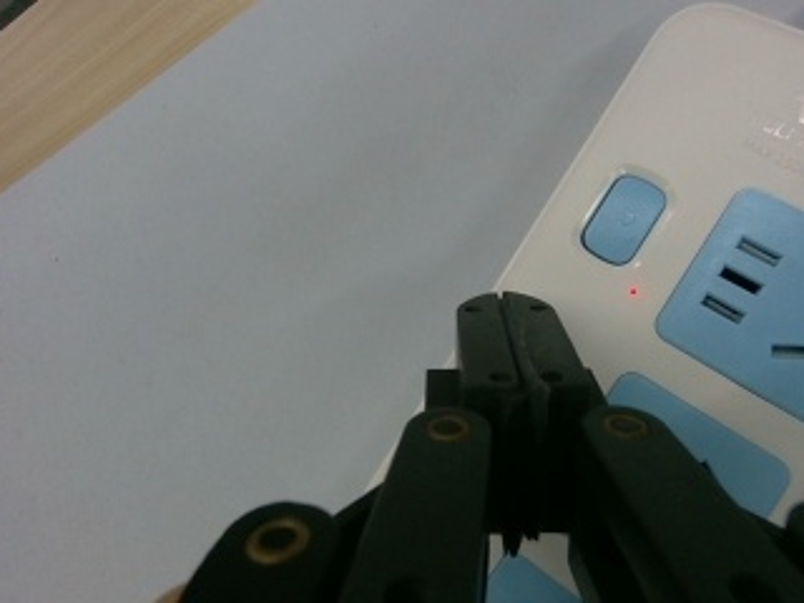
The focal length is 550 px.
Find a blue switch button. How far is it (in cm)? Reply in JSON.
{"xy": [624, 217], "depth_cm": 11.0}
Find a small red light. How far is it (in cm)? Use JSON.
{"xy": [634, 292], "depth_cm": 10.7}
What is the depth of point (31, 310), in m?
0.186
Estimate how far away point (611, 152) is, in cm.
11.3
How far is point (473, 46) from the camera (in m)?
0.158
